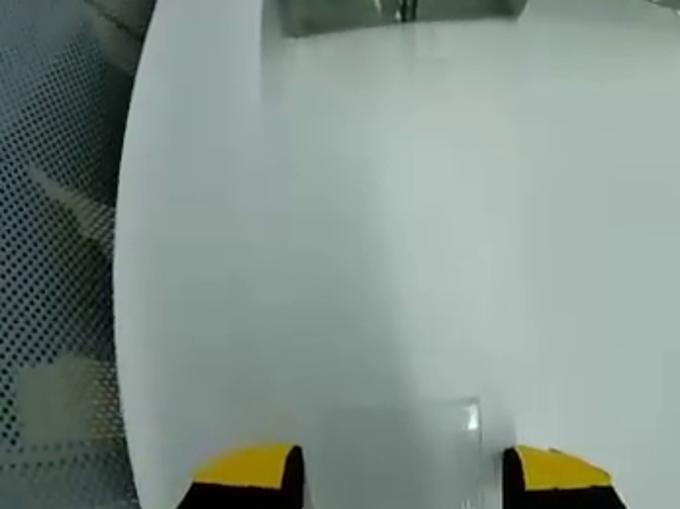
Calculate the distance from the surface at (428, 419) to the surface at (253, 20). Report lengths in centimetres.
Answer: ~19.1 cm
Calculate the distance from the surface at (198, 210) to the surface at (320, 367). Report lengths in centimetres.
Answer: ~7.4 cm
Calculate the distance from the surface at (453, 376) to the surface at (204, 323). Report lengths in centimetres.
Answer: ~8.6 cm
What's the distance to the surface at (198, 210) from the camera position, in centimetres?
Answer: ~15.1 cm
Give me the depth of the surface at (428, 419). Report lengths in centimetres.
Answer: ~12.0 cm
Looking from the camera, how much further away is the surface at (671, 36) than the surface at (453, 376), in centimetres?
Answer: ~2.9 cm
Give me the depth of the surface at (320, 367). Report lengths in centimetres.
Answer: ~12.9 cm
